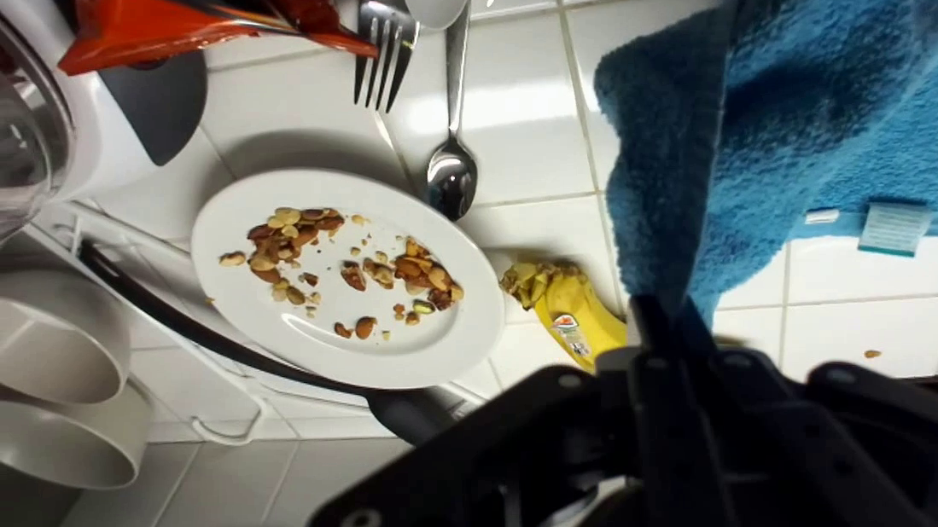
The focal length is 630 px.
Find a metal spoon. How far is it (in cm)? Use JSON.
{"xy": [453, 168], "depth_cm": 36.1}
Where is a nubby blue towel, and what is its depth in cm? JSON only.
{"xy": [783, 104], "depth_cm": 17.0}
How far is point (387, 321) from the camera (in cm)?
45.6
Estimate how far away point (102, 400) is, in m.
0.474
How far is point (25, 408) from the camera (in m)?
0.557
